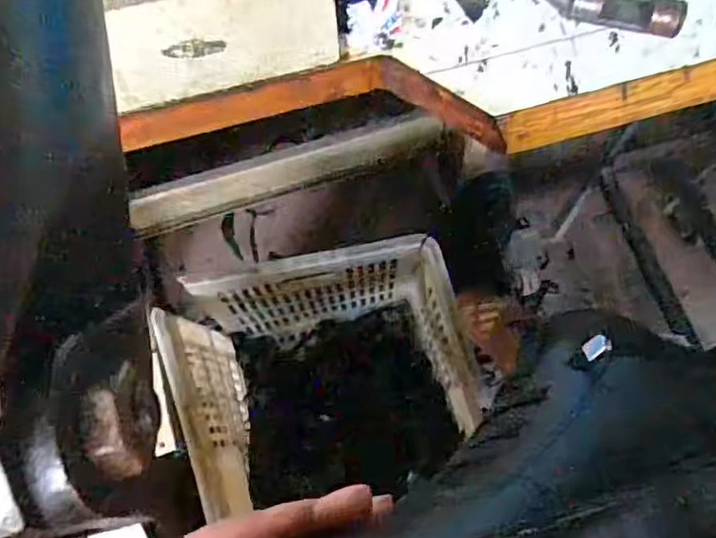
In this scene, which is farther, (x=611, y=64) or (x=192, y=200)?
(x=192, y=200)

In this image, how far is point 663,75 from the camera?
1.334ft

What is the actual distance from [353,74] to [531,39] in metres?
0.13

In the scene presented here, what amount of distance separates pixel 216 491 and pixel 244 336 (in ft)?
1.03

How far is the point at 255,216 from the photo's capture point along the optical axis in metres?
1.19

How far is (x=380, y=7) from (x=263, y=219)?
822 mm

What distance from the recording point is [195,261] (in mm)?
1136

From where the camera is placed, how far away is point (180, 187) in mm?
996

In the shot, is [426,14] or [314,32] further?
[426,14]

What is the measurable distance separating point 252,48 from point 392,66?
100 millimetres

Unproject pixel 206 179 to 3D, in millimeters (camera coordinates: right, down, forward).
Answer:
(-250, -148, 1002)

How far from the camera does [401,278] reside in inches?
41.14

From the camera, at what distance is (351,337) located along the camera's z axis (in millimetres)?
1056

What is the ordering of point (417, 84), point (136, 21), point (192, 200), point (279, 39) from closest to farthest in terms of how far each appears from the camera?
point (136, 21) → point (279, 39) → point (417, 84) → point (192, 200)

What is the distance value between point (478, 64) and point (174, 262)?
2.721 ft

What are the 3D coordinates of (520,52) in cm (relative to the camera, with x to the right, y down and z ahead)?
(11.2, -14.9, 41.3)

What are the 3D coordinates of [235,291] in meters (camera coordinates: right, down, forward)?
(-0.173, 0.032, 0.860)

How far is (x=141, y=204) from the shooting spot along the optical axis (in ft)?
3.24

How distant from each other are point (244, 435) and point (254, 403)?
3.85 inches

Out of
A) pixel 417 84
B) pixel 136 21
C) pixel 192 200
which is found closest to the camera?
pixel 136 21

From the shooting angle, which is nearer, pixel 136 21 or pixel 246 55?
pixel 136 21

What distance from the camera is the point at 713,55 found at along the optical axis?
40.5 centimetres

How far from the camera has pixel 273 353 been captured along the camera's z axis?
1.03 meters
